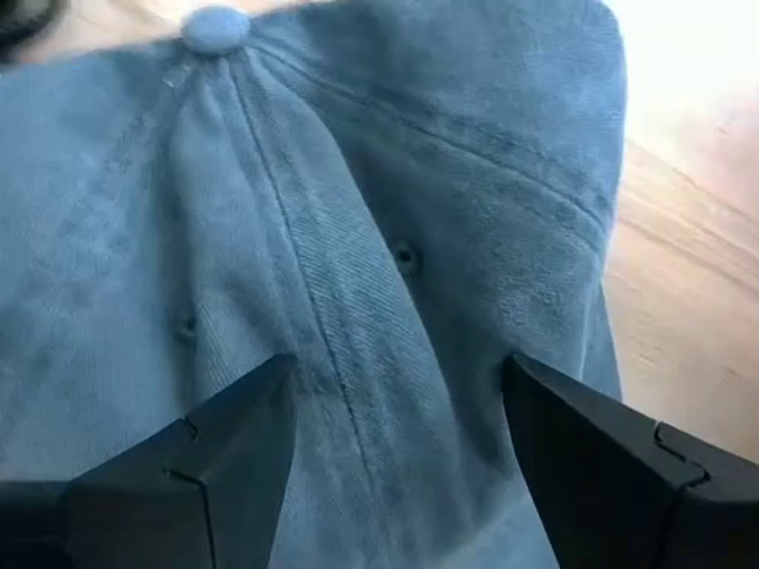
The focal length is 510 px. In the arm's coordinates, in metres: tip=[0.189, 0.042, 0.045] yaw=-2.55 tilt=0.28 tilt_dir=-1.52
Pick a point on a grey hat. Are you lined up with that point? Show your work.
Grey hat: at (305, 180)
Where the gripper would land: (400, 378)
Error right in the image ≈ -0.020 m
Error up in the image ≈ 0.042 m
Image right, in the arm's axes = (cos(yaw), sin(yaw)) = (cos(-2.55), sin(-2.55)) = (-0.830, -0.558)
Image up, in the arm's axes = (-sin(yaw), cos(yaw)) = (0.558, -0.830)
Move = error right × image right + error up × image up = -0.020 × (-0.830, -0.558) + 0.042 × (0.558, -0.830) = (0.040, -0.024) m
Goal = tip + move = (0.189, 0.042) + (0.040, -0.024) = (0.229, 0.018) m
Distance to move = √(0.040² + (-0.024)²) = 0.047 m
Lined up (within 0.02 m)? 0.047 ≥ 0.02, so no
